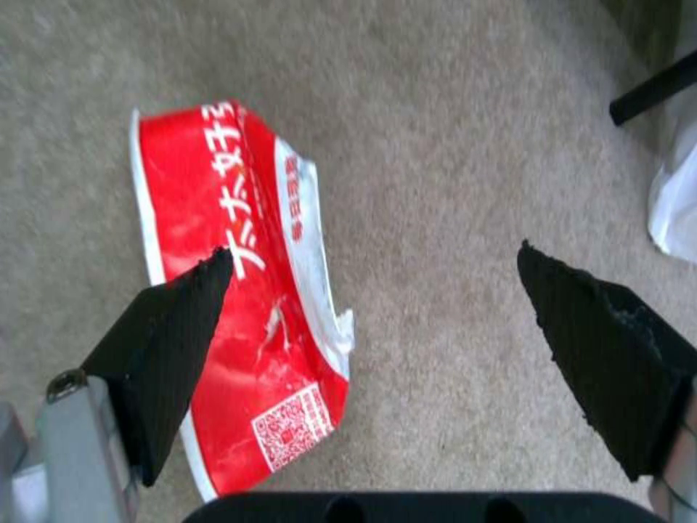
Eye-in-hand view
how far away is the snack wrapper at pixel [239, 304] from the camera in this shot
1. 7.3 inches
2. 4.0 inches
1. 7.3 inches
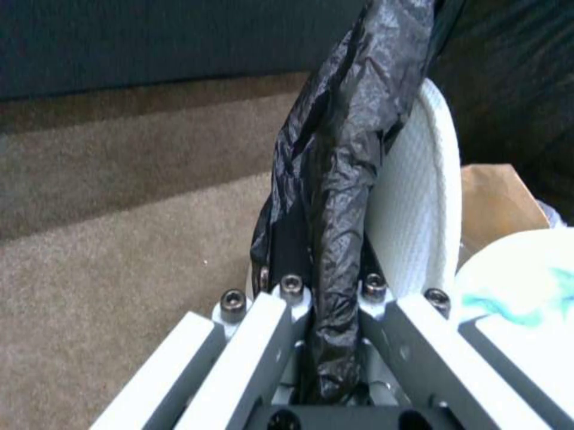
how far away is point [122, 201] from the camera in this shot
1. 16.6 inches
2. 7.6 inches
1. 16.6 inches
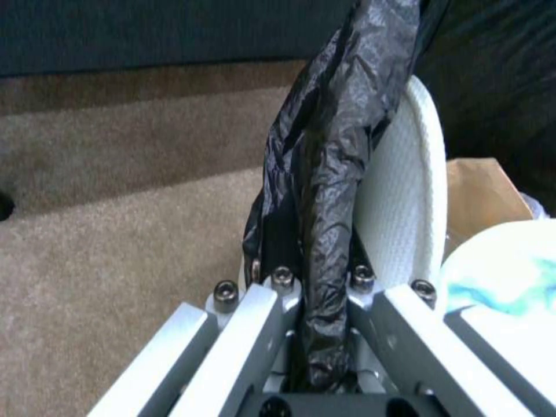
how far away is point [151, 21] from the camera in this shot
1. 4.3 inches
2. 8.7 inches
2. 8.7 inches
